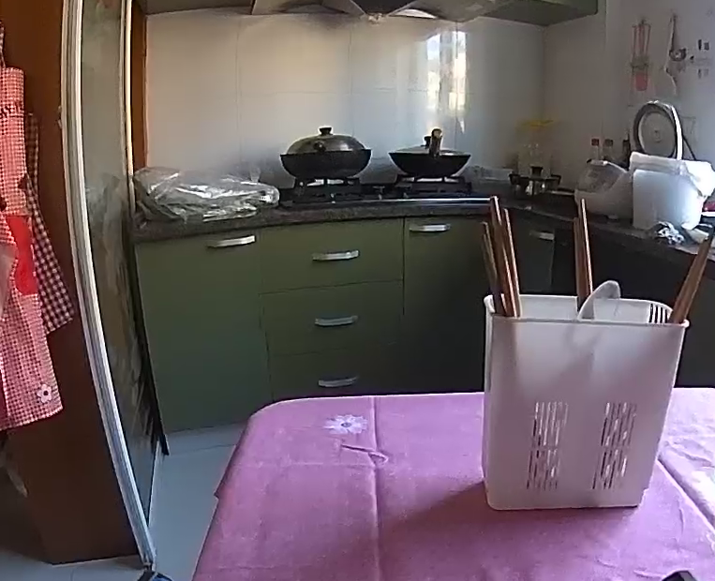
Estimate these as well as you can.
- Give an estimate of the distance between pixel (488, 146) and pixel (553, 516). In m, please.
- Just about 2.302 m.
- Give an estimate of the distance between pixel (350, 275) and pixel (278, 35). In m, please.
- Just about 1.083 m.
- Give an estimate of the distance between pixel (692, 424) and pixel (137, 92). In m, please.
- Just about 2.121 m.
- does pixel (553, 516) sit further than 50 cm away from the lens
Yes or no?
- no
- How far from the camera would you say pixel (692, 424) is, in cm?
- Roughly 53.1 cm.
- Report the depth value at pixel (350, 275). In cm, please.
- It's roughly 191.7 cm from the lens.
